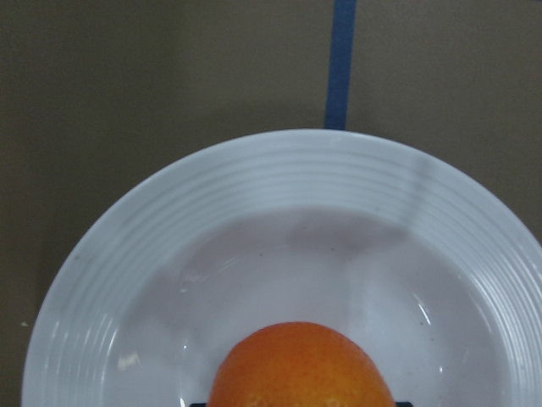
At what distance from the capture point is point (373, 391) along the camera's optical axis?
129 millimetres

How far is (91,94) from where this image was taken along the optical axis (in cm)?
17.7

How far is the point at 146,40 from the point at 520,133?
6.94 inches

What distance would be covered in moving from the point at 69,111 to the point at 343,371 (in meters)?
0.157

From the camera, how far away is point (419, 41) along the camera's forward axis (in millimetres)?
179

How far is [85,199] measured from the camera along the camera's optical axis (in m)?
0.178

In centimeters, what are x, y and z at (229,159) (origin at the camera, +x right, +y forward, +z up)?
(-1.5, 14.4, 1.7)

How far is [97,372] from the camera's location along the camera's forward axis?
0.499 ft

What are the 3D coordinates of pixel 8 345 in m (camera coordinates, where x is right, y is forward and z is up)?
(-0.120, 0.179, -0.064)

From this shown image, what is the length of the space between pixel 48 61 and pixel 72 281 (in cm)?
10.1

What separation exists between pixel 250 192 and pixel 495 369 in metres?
0.122

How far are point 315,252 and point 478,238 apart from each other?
0.063 m

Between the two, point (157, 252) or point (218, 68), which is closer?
point (157, 252)

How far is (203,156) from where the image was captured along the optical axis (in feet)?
0.466

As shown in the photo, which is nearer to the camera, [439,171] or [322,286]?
[439,171]

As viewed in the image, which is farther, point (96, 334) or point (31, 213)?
point (31, 213)

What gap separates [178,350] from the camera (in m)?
0.169

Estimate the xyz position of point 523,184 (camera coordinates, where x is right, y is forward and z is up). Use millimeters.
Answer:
(117, 182, 10)

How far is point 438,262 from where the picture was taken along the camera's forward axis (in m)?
0.157

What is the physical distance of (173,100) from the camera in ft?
0.582
